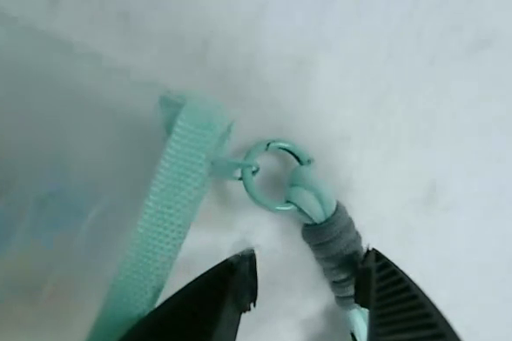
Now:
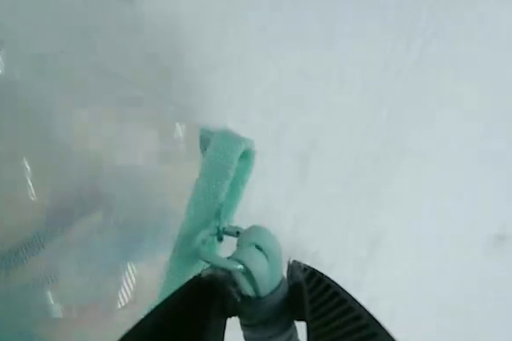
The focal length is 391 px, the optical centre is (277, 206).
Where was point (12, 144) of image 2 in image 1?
out of view
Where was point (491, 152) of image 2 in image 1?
out of view
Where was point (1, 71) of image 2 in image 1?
out of view
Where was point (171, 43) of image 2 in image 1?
out of view
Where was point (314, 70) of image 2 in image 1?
out of view
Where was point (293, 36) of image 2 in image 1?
out of view
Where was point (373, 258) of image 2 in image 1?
[423, 221]
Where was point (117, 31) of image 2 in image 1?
out of view
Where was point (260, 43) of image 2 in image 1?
out of view
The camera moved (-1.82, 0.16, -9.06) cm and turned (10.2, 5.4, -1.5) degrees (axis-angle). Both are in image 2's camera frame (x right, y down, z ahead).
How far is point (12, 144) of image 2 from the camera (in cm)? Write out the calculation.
Same point in image 1: out of view, so can't triangulate
Depth ≈ 21.0 cm
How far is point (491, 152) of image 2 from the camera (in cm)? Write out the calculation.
Same point in image 1: out of view, so can't triangulate
Depth ≈ 24.6 cm
